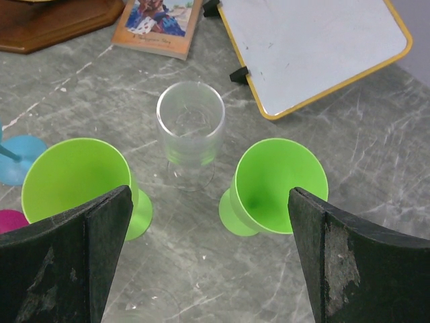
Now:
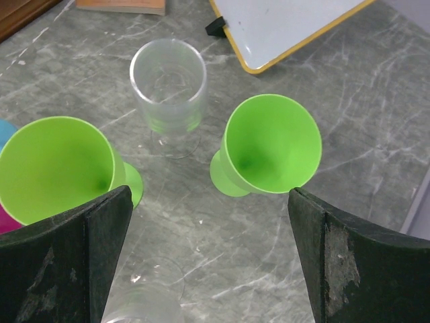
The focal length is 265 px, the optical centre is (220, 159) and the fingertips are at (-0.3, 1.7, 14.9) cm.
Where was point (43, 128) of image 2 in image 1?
[71, 148]
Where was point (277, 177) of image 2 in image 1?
[283, 220]
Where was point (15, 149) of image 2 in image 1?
[45, 163]
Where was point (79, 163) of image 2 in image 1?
[97, 184]
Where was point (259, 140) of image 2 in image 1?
[269, 182]
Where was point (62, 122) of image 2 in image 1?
[90, 144]
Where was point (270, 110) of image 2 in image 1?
[281, 154]
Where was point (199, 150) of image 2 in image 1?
[210, 185]
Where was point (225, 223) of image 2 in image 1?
[228, 261]
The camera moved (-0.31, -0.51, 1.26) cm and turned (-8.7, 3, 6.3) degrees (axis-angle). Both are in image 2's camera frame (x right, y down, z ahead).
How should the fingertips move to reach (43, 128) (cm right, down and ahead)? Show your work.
In image 1: (71, 148)
Lens distortion: small
Without the rotation = (71, 148) rotated by (8.7, -3, -6.3) degrees = (47, 124)
Disparity in x = 47 - 43 = 4 px, too small to triangulate
Depth ≈ 20.1 cm
Right of the camera ≈ -13.6 cm
Down from the camera ≈ -2.4 cm
Offset = (right, down, depth) - fingertips = (-13.6, -2.4, 20.1) - (-0.3, 1.7, 14.9) = (-13.3, -4.1, 5.2) cm
Between the fingers? no
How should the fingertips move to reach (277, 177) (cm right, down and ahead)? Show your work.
In image 1: (283, 220)
Lens distortion: small
Without the rotation = (283, 220) rotated by (8.7, -3, -6.3) degrees = (271, 172)
Disparity in x = 271 - 277 = -6 px, too small to triangulate
Depth ≈ 27.4 cm
Right of the camera = (x - centre x) * depth / focal length = (277 - 220) * 27.4 / 265 = 5.9 cm
Down from the camera = (y - centre y) * depth / focal length = (177 - 159) * 27.4 / 265 = 1.9 cm
Offset = (right, down, depth) - fingertips = (5.9, 1.9, 27.4) - (-0.3, 1.7, 14.9) = (6.2, 0.2, 12.5) cm
Between the fingers? no
